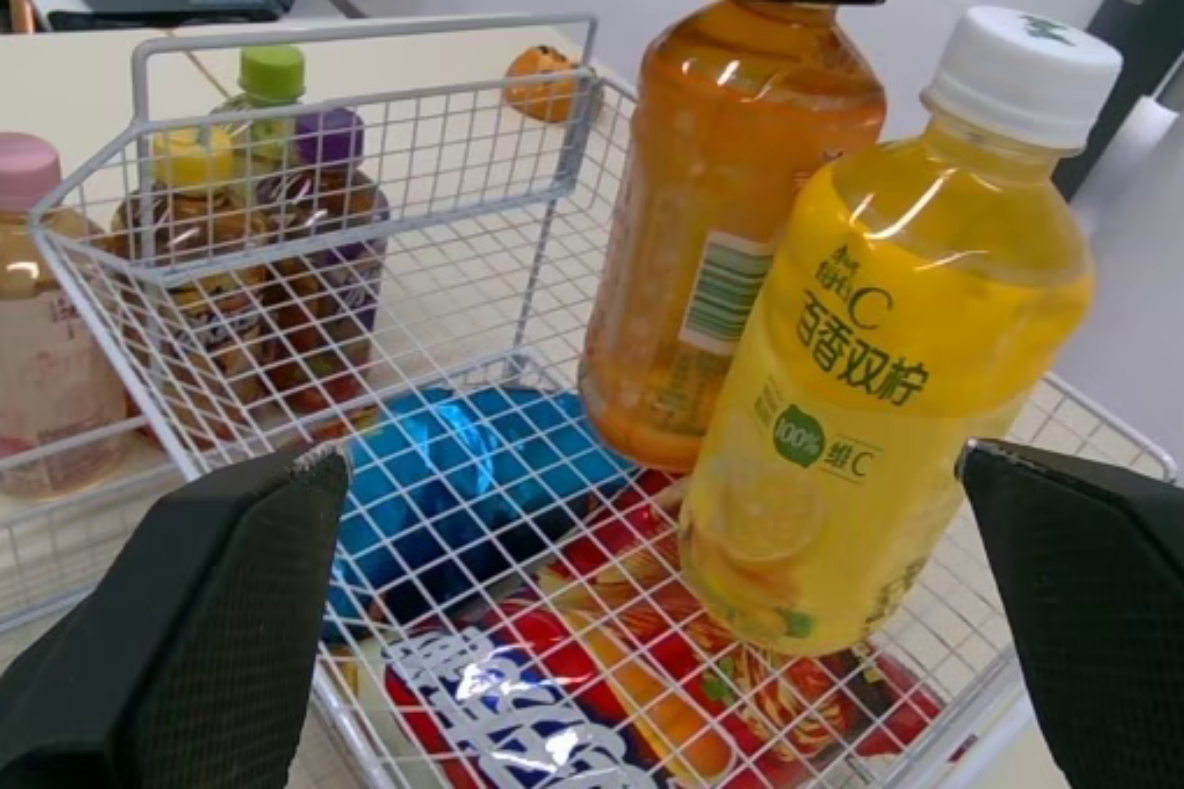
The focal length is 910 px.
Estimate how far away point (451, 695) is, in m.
0.301
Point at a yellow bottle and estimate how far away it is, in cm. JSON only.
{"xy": [929, 281], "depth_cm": 17.2}
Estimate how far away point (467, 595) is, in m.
0.340
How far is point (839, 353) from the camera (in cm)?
18.9
